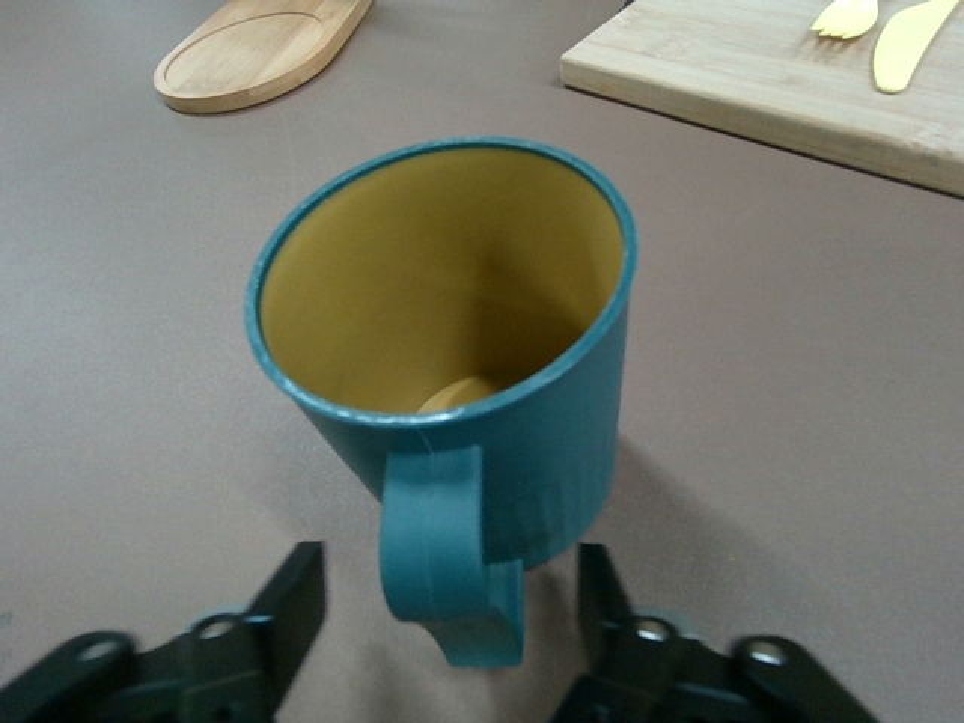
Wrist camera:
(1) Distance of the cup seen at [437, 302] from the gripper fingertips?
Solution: 0.084 m.
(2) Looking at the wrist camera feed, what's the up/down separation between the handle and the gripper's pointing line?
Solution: Up 0.032 m.
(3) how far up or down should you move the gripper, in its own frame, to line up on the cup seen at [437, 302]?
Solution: Up 0.081 m.
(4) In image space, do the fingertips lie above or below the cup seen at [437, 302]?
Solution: Below.
